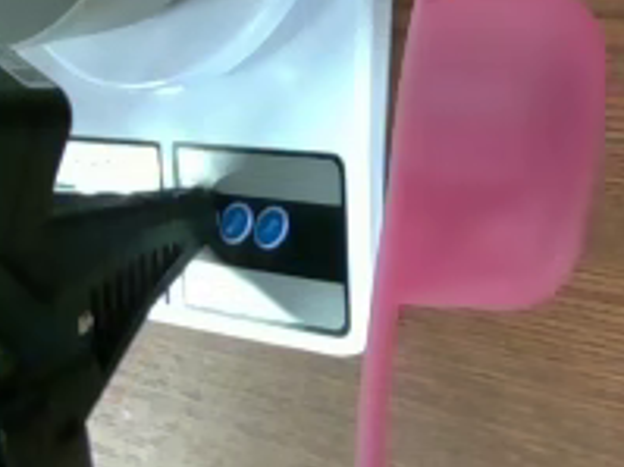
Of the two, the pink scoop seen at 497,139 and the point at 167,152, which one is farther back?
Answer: the point at 167,152
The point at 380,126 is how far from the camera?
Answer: 29.5 cm
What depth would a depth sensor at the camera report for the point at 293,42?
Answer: 30.2 cm
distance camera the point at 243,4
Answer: 29.7 cm
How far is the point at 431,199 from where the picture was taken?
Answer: 11.5 cm
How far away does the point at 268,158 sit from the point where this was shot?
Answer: 31.5 cm
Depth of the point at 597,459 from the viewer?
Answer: 28.0 cm
